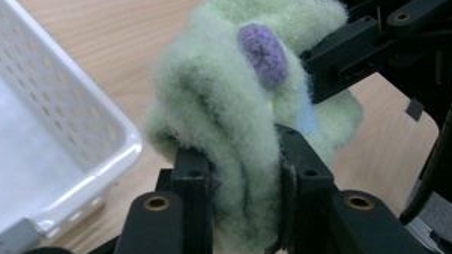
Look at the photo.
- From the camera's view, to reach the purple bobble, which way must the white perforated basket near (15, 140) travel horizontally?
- Right.
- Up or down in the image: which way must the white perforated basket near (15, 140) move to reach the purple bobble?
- Up.
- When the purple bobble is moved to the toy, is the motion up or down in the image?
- Down.
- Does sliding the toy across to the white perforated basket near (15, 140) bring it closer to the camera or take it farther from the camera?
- Farther.
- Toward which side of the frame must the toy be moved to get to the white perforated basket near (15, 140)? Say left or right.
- Left.
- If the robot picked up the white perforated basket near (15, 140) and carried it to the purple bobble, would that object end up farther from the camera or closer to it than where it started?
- Closer.
